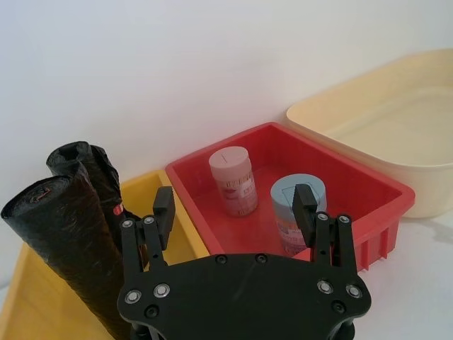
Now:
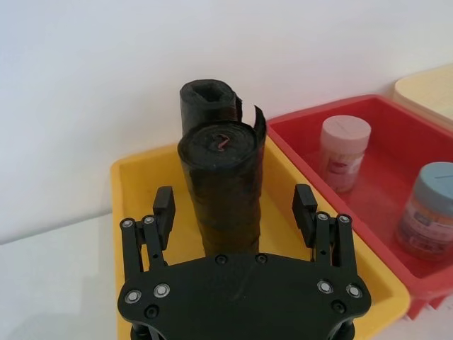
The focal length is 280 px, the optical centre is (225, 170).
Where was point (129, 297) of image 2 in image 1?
on the gripper
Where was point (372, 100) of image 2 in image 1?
[268, 128]
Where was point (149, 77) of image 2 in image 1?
[45, 145]
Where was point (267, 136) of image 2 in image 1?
[168, 176]
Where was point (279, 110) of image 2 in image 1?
[182, 151]
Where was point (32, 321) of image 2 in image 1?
out of view
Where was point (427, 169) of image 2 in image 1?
[278, 184]
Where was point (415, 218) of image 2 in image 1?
[280, 229]
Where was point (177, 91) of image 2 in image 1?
hidden
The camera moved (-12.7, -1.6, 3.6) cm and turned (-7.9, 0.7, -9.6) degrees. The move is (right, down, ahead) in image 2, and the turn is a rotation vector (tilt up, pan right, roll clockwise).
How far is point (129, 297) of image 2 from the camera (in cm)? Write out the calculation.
Same point in image 1: it moves with the camera, so can't triangulate
Depth by eye ≈ 10.1 cm
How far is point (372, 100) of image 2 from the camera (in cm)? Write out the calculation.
Same point in image 1: (268, 128)
Lens distortion: small
Without the rotation = (268, 128) rotated by (7.9, -0.7, 9.6) degrees = (276, 96)
Shift in x = 276 - 372 = -96 px
Pixels from centre = 276 - 225 = 51 px
Depth = (focal length · move right - pixels from centre · move ahead) / shift = (280 · (-12.7) - 51 · 3.6) / (-96) = (-3556 - 183.6) / (-96) = -3739.6 / (-96) = 39.0 cm
